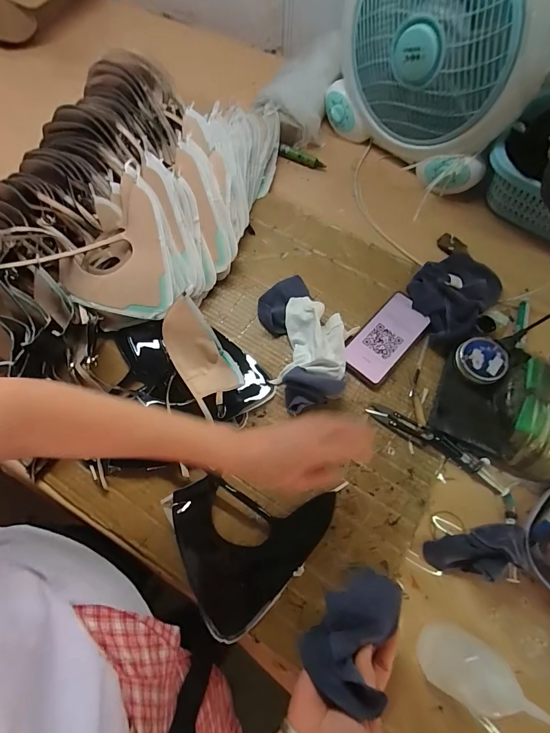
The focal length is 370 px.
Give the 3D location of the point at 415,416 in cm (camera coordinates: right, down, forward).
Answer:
(20.2, 7.3, 52.6)

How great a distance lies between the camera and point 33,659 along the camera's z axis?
22.4 centimetres

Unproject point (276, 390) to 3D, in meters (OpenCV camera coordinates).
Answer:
(0.003, 0.035, 0.542)

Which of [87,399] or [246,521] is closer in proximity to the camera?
[87,399]

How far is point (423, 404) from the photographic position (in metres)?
0.539

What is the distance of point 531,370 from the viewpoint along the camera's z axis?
0.495 meters

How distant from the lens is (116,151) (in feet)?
2.076

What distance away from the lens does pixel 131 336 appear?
0.587 meters

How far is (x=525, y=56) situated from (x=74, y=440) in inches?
29.09

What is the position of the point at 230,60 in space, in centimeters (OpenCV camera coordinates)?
(-13.4, -91.8, 109.4)

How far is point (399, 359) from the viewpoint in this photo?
55.7 centimetres

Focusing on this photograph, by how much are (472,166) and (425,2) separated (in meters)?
0.243

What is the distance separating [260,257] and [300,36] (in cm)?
73.6

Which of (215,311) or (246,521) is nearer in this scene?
(246,521)

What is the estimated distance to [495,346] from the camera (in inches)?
20.91

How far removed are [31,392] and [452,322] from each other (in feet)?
1.789

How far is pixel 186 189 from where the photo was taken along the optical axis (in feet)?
1.914

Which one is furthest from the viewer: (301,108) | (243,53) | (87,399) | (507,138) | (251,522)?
(243,53)

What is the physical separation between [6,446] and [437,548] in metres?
0.475

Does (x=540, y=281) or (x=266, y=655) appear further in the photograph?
(x=540, y=281)

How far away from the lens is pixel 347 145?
76.2cm

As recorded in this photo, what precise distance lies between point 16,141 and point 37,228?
0.904 meters

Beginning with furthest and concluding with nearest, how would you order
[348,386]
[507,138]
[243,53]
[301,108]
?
[243,53], [301,108], [507,138], [348,386]
